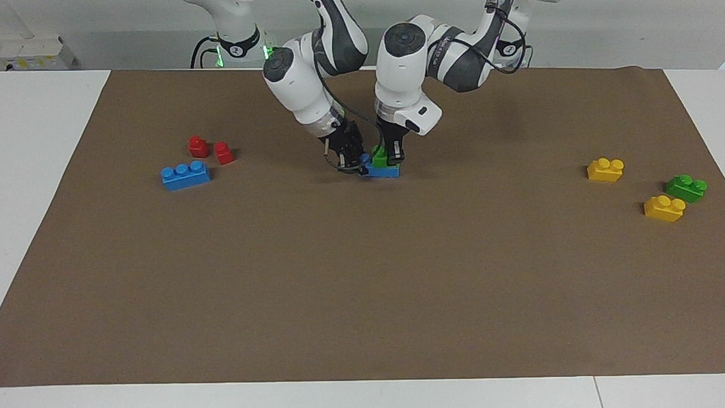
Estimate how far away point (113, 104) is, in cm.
114.5
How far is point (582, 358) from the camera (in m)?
0.805
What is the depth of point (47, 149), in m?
1.058
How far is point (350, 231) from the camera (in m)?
0.949
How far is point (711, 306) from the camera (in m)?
0.872
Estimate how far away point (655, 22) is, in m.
1.943
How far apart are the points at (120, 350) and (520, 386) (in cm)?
73.4
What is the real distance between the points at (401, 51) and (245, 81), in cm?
64.3
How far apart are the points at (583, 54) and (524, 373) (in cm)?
173.1
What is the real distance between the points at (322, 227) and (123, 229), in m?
0.430
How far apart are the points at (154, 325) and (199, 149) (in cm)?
39.8
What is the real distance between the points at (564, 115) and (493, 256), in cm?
46.0
